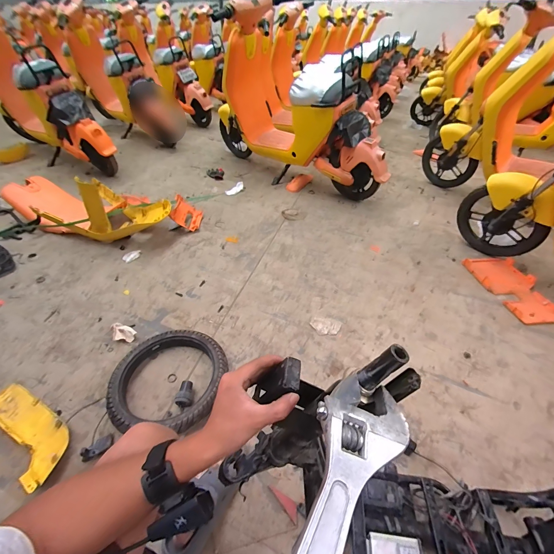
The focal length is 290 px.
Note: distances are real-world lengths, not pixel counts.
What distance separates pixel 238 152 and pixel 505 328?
2189 mm

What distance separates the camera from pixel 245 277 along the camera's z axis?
4.401ft

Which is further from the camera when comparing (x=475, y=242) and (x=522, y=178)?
(x=475, y=242)

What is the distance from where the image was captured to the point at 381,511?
663 millimetres

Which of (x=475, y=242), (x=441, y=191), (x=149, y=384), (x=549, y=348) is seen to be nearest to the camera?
(x=149, y=384)

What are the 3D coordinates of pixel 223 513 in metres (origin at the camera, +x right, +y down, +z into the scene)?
(-0.130, 0.577, 0.695)

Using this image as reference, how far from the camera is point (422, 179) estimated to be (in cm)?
219.2

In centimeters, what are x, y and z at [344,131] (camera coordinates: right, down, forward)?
(38.1, -81.7, 160.5)

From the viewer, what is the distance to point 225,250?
1.478m

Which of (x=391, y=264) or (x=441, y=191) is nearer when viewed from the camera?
(x=391, y=264)

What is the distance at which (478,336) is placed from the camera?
3.622 feet

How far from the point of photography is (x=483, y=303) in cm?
123.5

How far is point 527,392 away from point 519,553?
1.629 ft

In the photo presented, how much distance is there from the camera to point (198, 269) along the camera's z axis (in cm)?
136.6

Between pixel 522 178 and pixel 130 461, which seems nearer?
pixel 130 461

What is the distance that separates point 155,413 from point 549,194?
1696 millimetres

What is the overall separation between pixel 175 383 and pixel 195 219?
3.312 ft

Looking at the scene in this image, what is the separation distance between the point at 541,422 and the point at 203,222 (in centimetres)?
166.0

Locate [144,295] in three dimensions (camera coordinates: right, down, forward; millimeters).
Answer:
(-564, 79, 1211)

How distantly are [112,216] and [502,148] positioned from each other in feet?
7.610

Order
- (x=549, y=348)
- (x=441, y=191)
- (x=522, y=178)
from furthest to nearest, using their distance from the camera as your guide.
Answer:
(x=441, y=191)
(x=522, y=178)
(x=549, y=348)

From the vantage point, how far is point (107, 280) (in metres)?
1.252

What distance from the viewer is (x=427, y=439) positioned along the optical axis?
2.732 feet
